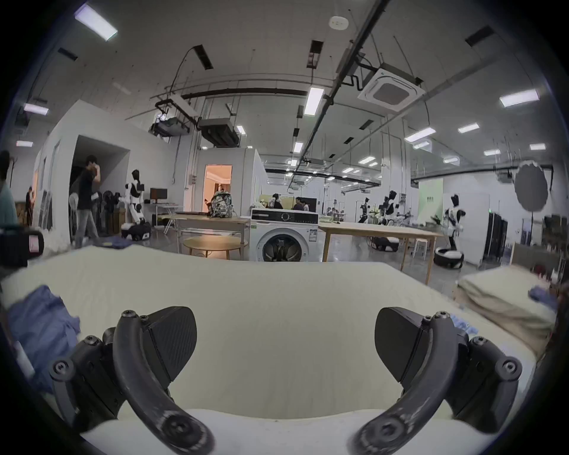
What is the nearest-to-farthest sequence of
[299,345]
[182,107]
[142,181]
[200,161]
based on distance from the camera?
[299,345], [182,107], [142,181], [200,161]

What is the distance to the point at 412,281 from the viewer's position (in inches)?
26.51

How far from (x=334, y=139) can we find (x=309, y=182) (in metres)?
2.678

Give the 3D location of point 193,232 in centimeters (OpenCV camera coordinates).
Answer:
(-268.4, 13.1, 449.1)

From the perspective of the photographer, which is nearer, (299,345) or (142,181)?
(299,345)

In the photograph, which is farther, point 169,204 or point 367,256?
point 169,204

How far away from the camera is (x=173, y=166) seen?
5.025 metres

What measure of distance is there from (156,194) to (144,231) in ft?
6.729

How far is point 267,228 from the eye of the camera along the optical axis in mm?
1397

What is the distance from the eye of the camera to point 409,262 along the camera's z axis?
2.803m

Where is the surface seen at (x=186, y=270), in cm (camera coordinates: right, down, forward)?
(-45.2, 20.1, 68.1)

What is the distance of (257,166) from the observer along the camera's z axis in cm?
668.2

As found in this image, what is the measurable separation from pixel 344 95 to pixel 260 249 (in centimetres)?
611.7

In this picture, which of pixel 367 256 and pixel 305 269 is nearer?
pixel 305 269

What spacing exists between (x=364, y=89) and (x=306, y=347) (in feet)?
12.144

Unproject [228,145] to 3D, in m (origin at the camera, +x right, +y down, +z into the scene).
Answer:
(-2.094, -3.093, 5.630)

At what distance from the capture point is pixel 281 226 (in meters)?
1.397

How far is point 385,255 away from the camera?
3.627 m

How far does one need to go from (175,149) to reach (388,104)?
21.895 feet

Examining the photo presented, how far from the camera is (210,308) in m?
0.446

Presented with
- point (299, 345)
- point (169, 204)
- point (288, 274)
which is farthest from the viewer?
point (169, 204)

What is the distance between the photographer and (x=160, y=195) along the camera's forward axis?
4.405 meters

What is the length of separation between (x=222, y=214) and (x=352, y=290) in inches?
52.72
